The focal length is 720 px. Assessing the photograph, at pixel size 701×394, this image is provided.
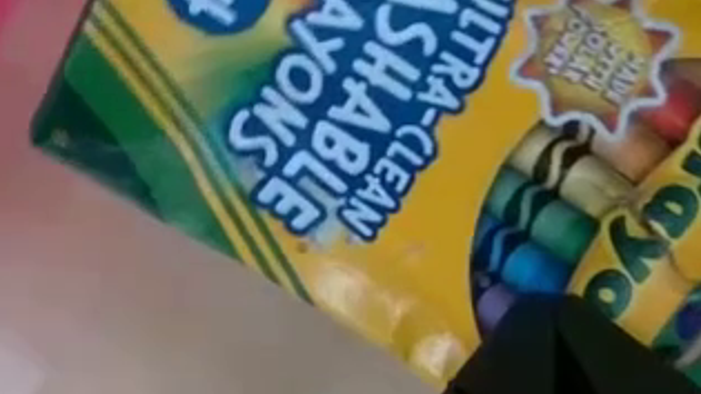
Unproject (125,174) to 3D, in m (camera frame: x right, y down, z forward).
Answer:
(-0.033, -0.003, 0.117)

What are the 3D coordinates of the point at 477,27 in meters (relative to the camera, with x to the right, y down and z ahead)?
(0.018, -0.023, 0.098)

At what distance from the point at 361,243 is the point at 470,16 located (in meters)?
0.036

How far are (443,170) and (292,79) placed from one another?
0.083 feet

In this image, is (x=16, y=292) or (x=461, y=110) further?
(x=16, y=292)

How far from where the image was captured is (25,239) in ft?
0.473

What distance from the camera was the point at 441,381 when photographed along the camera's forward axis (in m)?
0.104

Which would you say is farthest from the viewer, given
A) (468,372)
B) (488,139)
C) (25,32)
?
(25,32)

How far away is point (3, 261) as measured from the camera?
0.146m

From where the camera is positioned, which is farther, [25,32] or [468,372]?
[25,32]

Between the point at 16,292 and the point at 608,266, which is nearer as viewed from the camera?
the point at 608,266

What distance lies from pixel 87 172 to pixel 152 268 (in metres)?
0.025

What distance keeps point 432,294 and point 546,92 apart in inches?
1.29

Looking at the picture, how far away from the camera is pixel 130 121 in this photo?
0.380ft

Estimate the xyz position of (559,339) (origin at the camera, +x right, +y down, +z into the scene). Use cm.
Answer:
(2.6, 1.7, 8.5)

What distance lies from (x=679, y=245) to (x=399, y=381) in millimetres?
55

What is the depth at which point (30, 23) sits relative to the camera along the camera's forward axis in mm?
137

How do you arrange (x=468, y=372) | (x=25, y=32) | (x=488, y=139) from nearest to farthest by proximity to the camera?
(x=468, y=372) → (x=488, y=139) → (x=25, y=32)

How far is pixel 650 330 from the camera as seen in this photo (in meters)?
0.095

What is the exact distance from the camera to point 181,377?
0.456 feet

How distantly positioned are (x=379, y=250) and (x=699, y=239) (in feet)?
0.148

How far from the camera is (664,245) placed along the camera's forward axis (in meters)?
0.093

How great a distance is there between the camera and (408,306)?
105 millimetres
